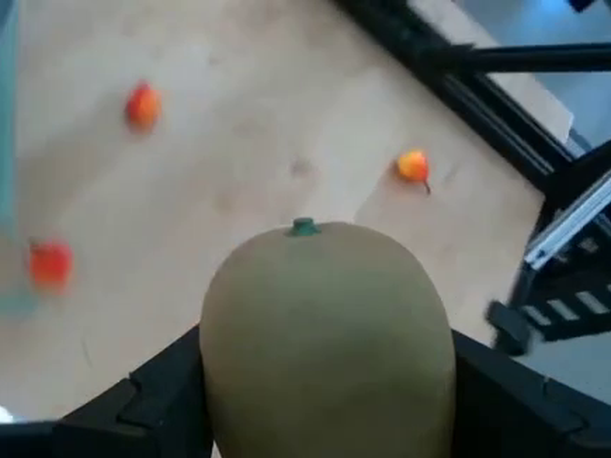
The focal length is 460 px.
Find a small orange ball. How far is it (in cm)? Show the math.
Pixel: (143, 103)
Opposite edges: (133, 127), (153, 88)
Size in pixels = √((153 - 133)² + (127 - 88)²) = 44 px
Physical size ≈ 3.6 cm
Distance = focal length × physical size / size in pixels = 460 × 3.6 / 44 = 37.6 cm
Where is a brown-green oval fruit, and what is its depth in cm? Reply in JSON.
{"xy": [327, 351], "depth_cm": 7.3}
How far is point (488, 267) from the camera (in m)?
0.482
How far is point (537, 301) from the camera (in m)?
0.677
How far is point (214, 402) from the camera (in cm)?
8.2
